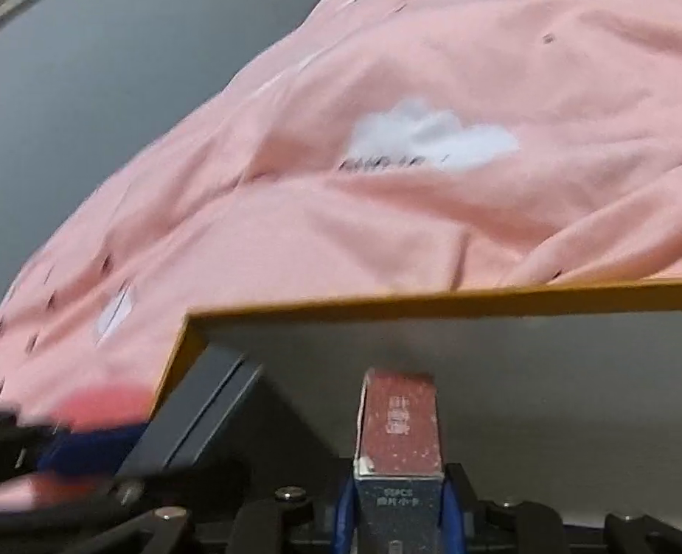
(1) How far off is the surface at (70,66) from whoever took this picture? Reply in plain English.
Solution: Close to 128.7 centimetres.
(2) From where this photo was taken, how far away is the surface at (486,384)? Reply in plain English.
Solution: Looks like 19.7 centimetres.
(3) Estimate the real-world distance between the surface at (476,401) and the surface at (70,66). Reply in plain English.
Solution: I'd say 147.2 centimetres.
